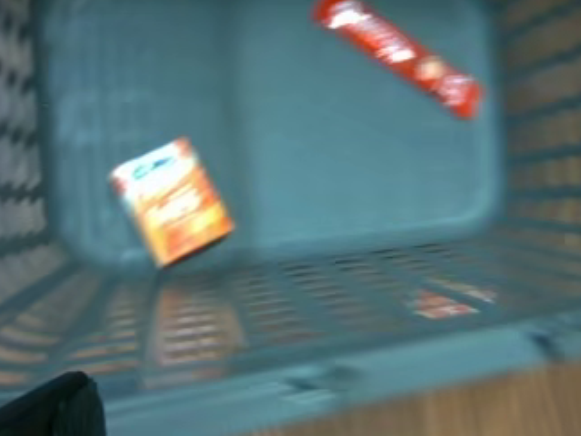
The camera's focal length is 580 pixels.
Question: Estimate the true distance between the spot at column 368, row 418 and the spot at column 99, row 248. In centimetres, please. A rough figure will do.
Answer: about 26 centimetres

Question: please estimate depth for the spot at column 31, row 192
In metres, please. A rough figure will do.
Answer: about 0.40 metres

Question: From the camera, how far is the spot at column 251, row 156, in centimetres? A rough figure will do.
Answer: about 45 centimetres

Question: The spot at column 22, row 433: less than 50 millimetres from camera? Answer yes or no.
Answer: no

